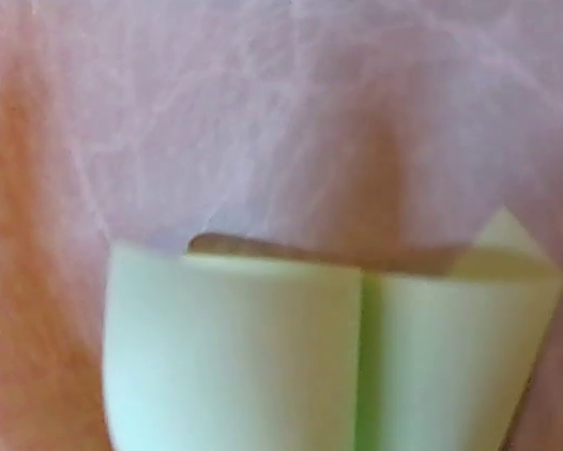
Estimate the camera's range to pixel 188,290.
143 millimetres
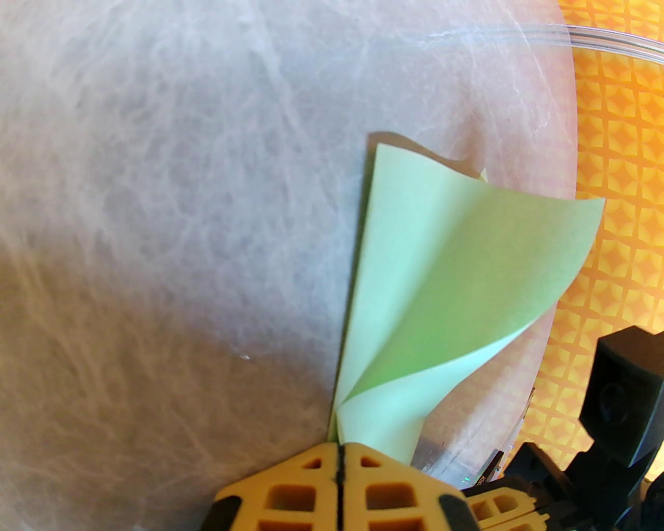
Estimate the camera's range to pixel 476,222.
101 millimetres
